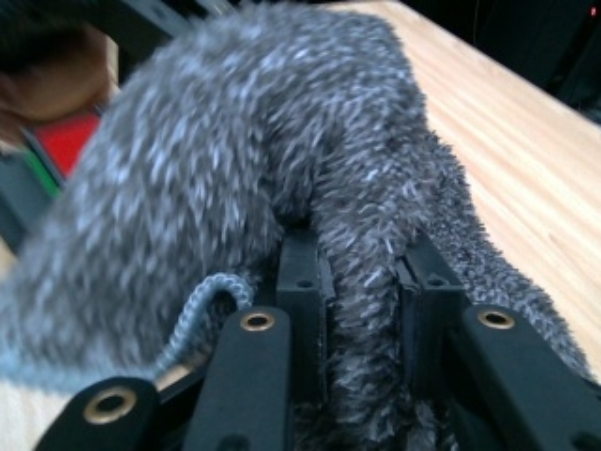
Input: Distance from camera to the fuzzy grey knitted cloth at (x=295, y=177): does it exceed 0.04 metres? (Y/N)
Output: Y.
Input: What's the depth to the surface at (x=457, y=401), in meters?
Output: 0.069 metres.
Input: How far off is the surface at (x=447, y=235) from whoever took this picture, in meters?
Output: 0.114 metres.
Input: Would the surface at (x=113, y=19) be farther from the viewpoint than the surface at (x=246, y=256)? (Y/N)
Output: Y.
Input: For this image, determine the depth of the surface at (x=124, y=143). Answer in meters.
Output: 0.100 metres.
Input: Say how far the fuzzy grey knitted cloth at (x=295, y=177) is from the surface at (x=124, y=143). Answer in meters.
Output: 0.043 metres.
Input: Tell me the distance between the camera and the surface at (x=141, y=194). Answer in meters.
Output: 0.098 metres.
